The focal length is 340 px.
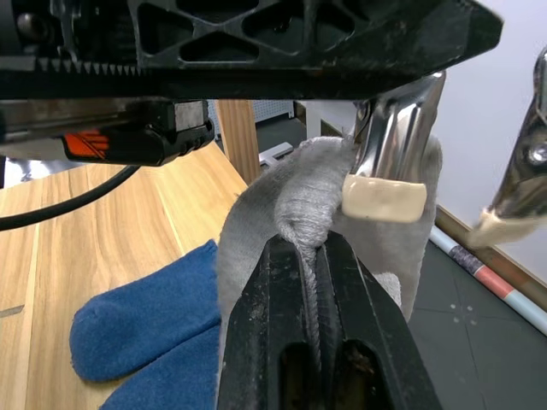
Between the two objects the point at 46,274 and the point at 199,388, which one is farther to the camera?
the point at 46,274

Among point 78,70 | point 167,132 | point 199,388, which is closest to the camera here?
point 78,70

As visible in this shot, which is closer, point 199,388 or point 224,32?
point 224,32

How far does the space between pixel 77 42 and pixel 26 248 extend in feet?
1.21

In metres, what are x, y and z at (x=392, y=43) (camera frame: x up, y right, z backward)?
(0.032, 0.024, -0.066)

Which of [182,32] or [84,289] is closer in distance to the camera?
[182,32]

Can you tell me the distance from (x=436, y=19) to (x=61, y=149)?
95 mm

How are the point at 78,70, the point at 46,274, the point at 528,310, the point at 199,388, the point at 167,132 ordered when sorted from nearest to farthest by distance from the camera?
the point at 78,70, the point at 167,132, the point at 199,388, the point at 46,274, the point at 528,310

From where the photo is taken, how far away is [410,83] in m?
0.07

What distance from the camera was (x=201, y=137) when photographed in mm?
112

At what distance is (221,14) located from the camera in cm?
6.7

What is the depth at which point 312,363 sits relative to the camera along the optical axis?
0.194ft

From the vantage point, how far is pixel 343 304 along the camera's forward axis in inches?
2.47

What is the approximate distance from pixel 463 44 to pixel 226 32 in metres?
0.05

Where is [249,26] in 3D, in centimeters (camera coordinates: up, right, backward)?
(3.5, -0.5, -6.6)

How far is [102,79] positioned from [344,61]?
0.158 feet

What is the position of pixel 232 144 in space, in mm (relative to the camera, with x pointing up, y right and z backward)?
(84, -59, -473)

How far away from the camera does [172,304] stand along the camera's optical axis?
0.930 ft

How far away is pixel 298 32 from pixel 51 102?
0.164ft

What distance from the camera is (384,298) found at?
0.217ft

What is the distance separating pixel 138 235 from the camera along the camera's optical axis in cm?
35.8

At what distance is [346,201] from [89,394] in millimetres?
251

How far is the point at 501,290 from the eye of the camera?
967 millimetres
